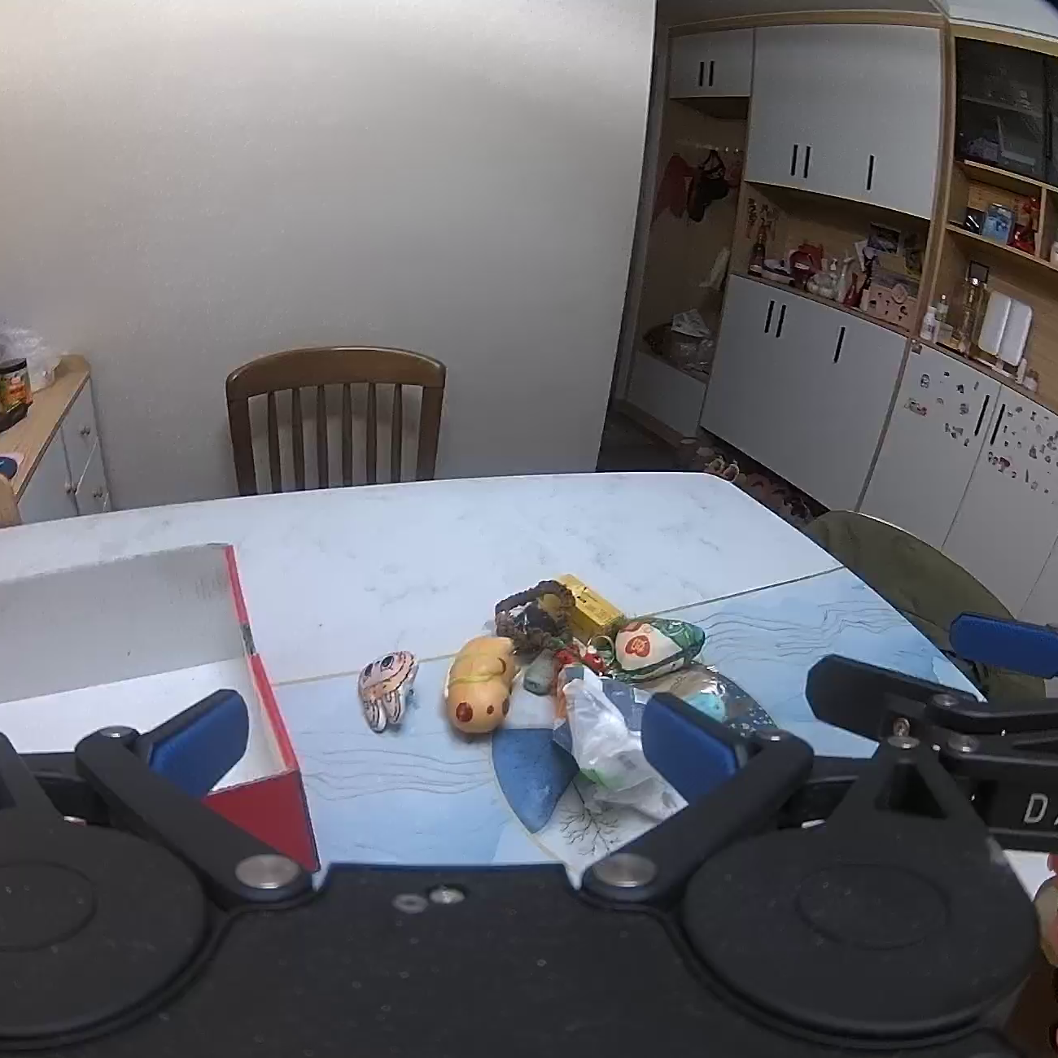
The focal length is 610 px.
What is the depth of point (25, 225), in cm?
83.9
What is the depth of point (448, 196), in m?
1.137
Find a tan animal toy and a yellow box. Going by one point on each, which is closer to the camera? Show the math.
Tan animal toy: pixel (482, 674), depth ≈ 41.6 cm
Yellow box: pixel (594, 615), depth ≈ 50.3 cm
Compare the depths: 41.6 < 50.3
Closer: tan animal toy
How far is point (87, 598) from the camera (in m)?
0.382
